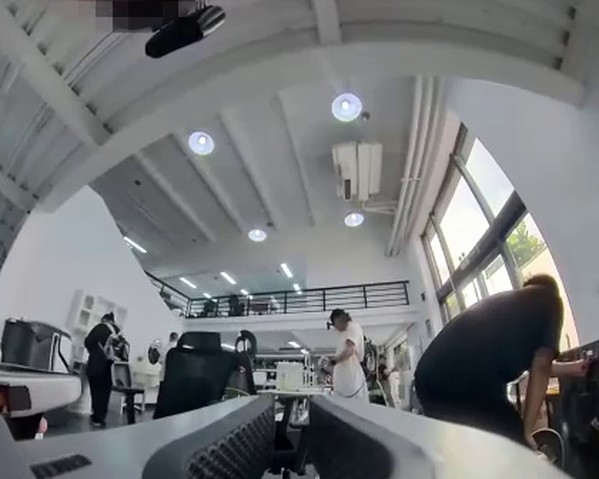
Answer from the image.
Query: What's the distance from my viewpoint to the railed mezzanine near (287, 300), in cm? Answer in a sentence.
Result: Seen from the camera, the railed mezzanine near (287, 300) lies at a depth of 703.3 cm.
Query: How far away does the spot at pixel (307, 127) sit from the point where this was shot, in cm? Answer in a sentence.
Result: The estimated depth of the spot at pixel (307, 127) from the camera is 521.6 cm.
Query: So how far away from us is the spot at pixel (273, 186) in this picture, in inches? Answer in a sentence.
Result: From the lens, the spot at pixel (273, 186) is about 270.0 in away.
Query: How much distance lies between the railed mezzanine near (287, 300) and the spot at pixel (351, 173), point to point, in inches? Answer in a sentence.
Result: The straight-line distance between the railed mezzanine near (287, 300) and the spot at pixel (351, 173) is 173.0 in.
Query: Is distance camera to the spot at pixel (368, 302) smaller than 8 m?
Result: yes
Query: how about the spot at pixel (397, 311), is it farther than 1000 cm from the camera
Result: no
